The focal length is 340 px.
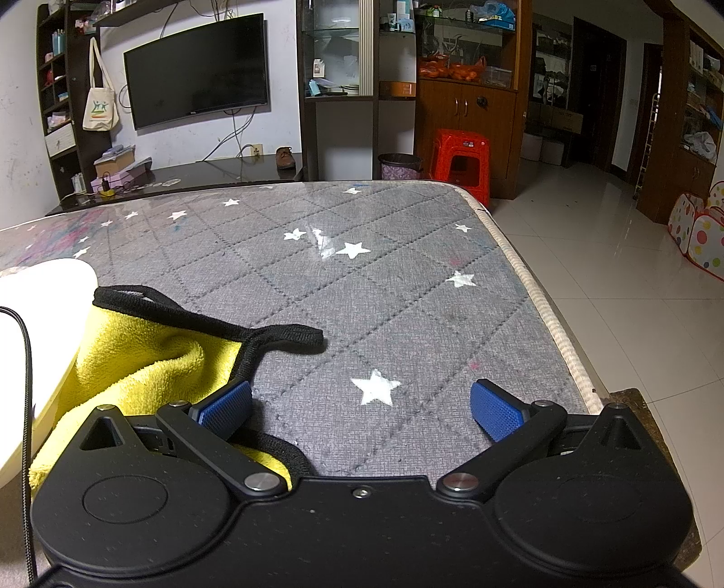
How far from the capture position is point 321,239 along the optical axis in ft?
0.89

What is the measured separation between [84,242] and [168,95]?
210.3 centimetres

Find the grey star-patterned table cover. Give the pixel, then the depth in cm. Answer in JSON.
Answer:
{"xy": [385, 294], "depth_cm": 21.3}

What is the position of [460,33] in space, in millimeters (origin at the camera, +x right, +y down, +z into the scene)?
(658, -1779, 1689)

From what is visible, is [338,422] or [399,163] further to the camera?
[399,163]

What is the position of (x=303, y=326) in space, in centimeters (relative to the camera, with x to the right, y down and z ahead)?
(-3.3, 1.6, 18.4)

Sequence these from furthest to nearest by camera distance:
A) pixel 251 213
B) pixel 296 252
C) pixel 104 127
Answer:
pixel 104 127 → pixel 251 213 → pixel 296 252

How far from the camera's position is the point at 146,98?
5.411ft

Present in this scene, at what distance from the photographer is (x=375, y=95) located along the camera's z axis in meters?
1.46

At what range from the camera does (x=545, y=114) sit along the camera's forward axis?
282.3 cm

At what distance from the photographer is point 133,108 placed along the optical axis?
1.68 metres

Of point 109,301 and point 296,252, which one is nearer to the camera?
point 109,301

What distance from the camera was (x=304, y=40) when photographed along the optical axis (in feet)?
4.37

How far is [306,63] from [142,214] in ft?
4.94

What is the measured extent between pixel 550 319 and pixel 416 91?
74.39 inches

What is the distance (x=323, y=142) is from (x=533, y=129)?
2.42m

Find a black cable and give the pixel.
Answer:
[27, 407]

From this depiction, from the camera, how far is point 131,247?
27.4 centimetres

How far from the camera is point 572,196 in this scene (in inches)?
97.88
